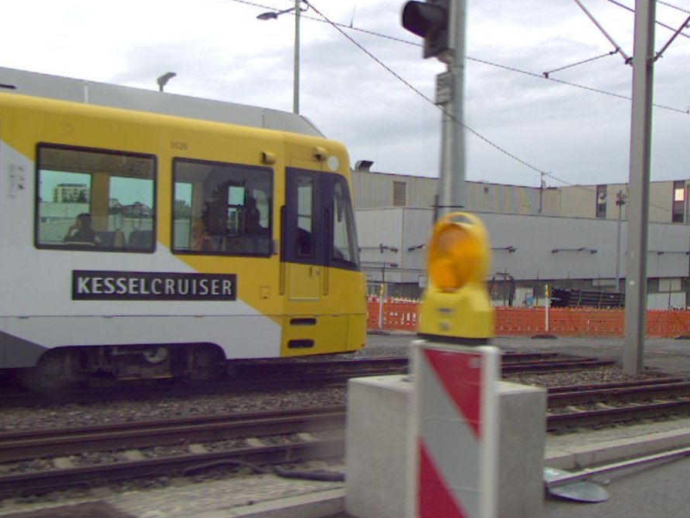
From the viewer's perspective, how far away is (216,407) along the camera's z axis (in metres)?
8.08

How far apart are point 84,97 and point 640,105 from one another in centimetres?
1032

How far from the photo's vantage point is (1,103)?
26.7 feet

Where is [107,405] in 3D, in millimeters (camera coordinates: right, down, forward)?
(-2635, 1553, 8153)

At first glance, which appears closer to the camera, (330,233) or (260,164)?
(260,164)

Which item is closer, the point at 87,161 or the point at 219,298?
the point at 219,298

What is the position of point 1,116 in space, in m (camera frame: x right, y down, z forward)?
(-3.81, -1.52, 8.16)

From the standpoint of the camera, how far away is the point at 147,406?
8271 millimetres

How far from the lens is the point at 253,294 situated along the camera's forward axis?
33.1ft

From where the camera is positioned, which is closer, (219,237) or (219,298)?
(219,298)

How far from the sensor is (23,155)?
8282 mm

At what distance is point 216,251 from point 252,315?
0.99 metres

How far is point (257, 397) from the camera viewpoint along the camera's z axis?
918 cm

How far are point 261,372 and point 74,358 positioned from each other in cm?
280

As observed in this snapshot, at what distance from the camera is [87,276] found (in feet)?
28.6

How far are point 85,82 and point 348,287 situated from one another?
4554 millimetres

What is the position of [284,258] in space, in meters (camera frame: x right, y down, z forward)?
(-0.85, -0.01, 10.42)

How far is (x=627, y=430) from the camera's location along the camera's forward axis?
23.3ft

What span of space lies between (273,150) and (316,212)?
1.08m

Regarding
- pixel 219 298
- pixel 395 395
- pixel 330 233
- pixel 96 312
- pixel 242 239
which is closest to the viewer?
pixel 395 395

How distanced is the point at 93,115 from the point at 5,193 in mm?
1381

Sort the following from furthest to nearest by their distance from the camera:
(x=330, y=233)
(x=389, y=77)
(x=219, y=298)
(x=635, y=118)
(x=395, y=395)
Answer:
1. (x=635, y=118)
2. (x=330, y=233)
3. (x=219, y=298)
4. (x=389, y=77)
5. (x=395, y=395)

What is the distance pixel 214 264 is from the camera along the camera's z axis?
9768 millimetres
